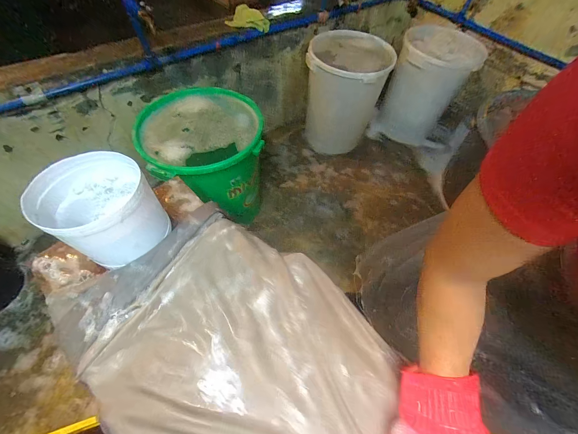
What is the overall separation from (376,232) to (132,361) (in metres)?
1.148

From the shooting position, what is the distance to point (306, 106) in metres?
1.576

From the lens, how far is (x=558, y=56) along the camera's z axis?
3.981ft

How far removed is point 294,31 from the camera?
4.146ft

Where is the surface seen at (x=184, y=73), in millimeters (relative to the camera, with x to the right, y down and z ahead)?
(-467, -642, 1090)

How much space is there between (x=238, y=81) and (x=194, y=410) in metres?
1.375

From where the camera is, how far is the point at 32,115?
84.5 cm

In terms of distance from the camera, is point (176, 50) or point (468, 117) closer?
point (176, 50)

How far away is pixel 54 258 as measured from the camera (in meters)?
0.473

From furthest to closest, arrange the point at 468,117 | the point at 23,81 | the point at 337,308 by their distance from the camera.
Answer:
the point at 468,117
the point at 23,81
the point at 337,308

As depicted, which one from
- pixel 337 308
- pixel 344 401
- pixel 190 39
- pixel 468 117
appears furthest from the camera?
pixel 468 117

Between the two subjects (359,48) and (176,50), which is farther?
(359,48)

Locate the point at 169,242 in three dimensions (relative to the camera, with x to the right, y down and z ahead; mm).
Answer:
(-230, 49, 469)

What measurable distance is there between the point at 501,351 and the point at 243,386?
480 millimetres

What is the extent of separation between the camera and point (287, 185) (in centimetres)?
142.3

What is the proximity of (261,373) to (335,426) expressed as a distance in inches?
5.30

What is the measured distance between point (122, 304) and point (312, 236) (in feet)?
2.963

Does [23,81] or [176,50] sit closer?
[23,81]

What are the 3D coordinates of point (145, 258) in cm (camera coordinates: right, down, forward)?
(-26.3, 7.6, 44.5)

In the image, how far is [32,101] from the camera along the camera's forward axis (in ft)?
2.673

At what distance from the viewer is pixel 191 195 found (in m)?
0.574

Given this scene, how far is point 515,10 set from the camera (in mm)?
1212

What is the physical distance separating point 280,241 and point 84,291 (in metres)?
0.827
